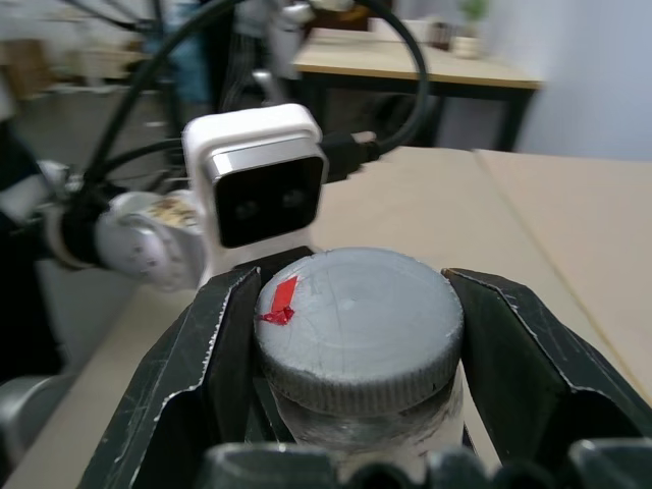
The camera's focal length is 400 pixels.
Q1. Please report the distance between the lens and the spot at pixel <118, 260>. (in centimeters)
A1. 25.0

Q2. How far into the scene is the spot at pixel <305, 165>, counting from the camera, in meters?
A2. 0.136

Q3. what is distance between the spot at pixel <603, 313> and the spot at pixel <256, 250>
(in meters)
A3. 0.319

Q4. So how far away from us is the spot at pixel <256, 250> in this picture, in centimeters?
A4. 15.5

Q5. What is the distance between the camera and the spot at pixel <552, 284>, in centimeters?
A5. 35.9

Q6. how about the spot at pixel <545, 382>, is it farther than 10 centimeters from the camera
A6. No

